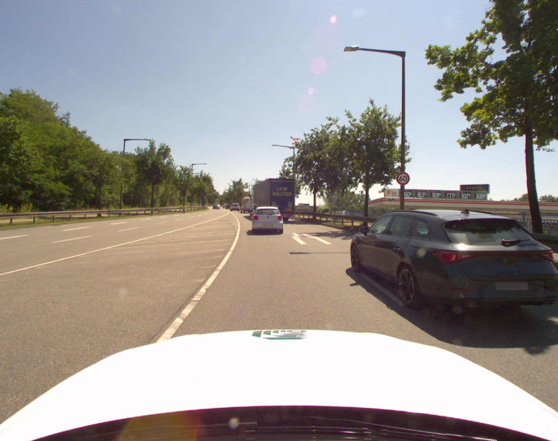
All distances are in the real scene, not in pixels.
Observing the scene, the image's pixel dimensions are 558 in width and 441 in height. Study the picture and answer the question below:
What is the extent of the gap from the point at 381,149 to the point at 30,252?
52.8ft

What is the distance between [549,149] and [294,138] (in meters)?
24.8

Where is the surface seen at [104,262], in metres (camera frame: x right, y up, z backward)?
(-4.74, -1.10, -9.03)

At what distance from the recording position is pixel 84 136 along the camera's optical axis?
37.9 meters

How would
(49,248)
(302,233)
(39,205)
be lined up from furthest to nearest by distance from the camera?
1. (39,205)
2. (302,233)
3. (49,248)

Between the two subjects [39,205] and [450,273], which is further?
[39,205]

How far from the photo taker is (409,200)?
38.5 meters

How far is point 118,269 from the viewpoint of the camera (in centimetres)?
801

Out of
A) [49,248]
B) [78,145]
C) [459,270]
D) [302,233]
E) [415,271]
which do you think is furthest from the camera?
[78,145]

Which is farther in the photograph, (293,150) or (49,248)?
(293,150)

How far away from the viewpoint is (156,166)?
4192 cm

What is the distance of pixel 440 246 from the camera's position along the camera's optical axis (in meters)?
4.34

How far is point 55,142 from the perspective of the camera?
1298 inches

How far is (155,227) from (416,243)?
20.9 metres

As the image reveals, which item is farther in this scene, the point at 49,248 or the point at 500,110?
the point at 49,248

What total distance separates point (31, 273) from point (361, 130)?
17071mm

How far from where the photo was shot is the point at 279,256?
10.0 meters

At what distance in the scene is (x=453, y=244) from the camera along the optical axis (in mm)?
4234

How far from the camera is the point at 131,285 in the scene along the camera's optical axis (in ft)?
21.0

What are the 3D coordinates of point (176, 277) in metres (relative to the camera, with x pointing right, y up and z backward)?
(-2.19, -1.19, -7.16)

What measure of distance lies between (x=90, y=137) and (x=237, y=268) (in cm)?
3748

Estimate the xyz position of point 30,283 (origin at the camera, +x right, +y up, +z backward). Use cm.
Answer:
(-485, -120, -652)

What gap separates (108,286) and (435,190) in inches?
1552
